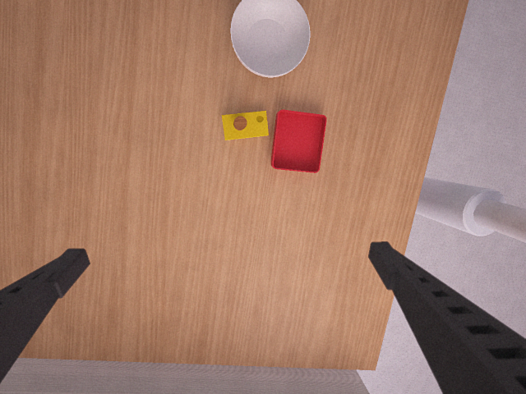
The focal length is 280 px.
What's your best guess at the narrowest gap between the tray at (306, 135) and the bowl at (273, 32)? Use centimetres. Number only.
4.7
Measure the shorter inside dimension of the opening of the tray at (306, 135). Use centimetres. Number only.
7.6
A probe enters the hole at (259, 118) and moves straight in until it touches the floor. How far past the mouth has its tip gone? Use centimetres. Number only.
0.5
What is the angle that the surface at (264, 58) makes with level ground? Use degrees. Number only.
0
